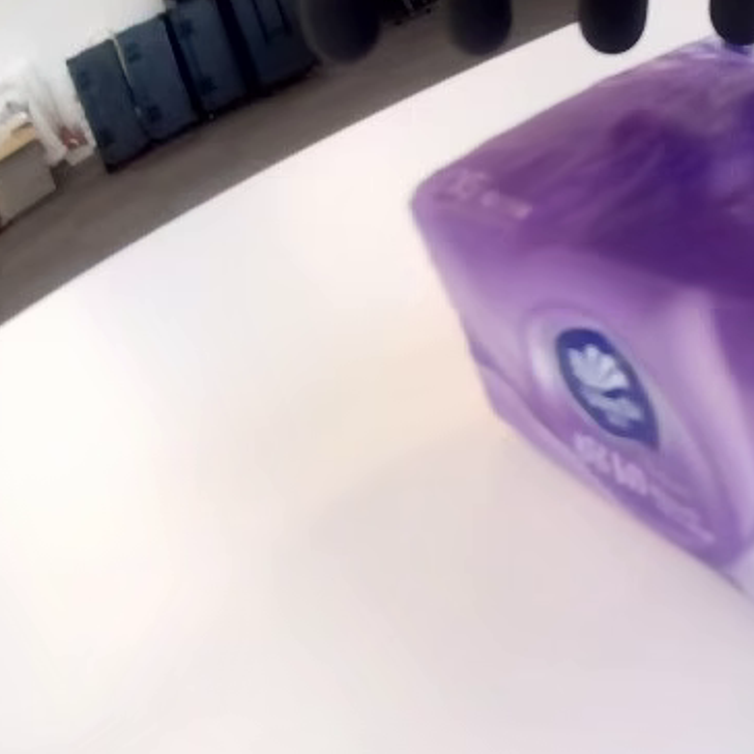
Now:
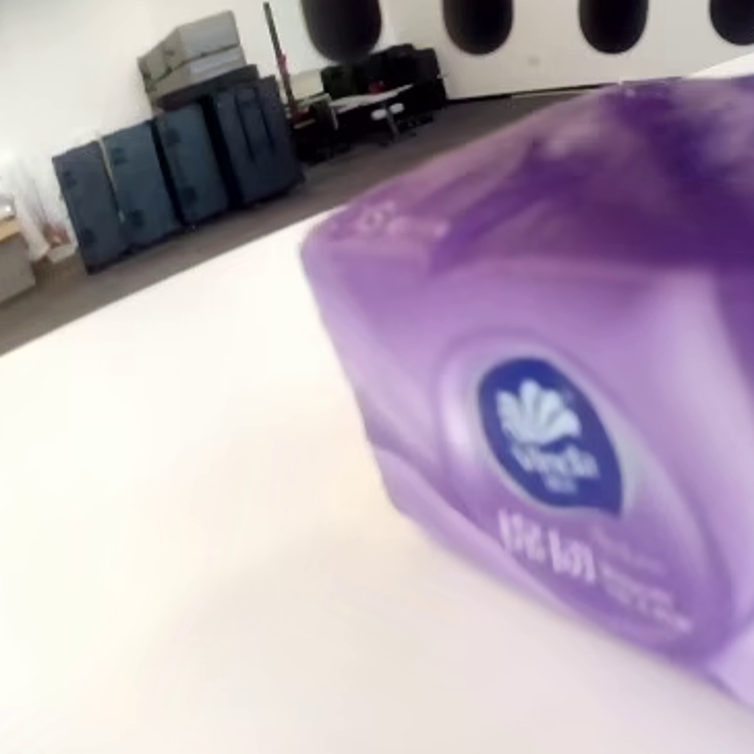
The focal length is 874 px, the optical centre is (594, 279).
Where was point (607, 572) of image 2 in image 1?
[654, 490]
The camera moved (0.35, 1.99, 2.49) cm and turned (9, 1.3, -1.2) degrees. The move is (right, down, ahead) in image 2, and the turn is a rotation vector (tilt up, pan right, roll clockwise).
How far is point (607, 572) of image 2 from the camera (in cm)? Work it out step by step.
Match in image 1: (654, 490)
Lens distortion: too large to triangulate
Depth by eye ~ 13.1 cm
